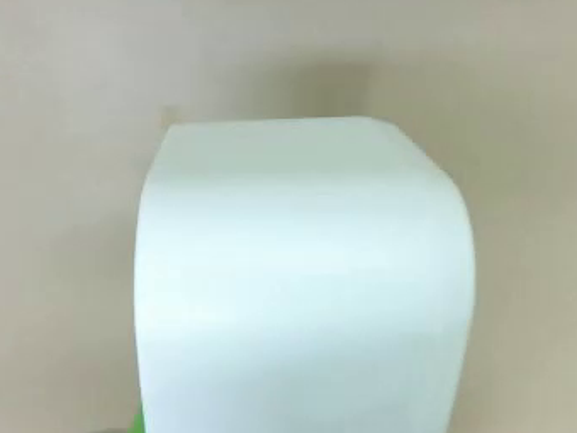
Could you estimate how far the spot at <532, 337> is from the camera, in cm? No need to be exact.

27 cm

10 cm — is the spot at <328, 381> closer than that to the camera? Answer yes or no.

yes

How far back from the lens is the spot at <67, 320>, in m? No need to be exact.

0.26 m

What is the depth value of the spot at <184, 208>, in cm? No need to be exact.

8 cm

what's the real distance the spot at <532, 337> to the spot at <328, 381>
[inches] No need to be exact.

9 in

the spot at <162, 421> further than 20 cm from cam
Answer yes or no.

no

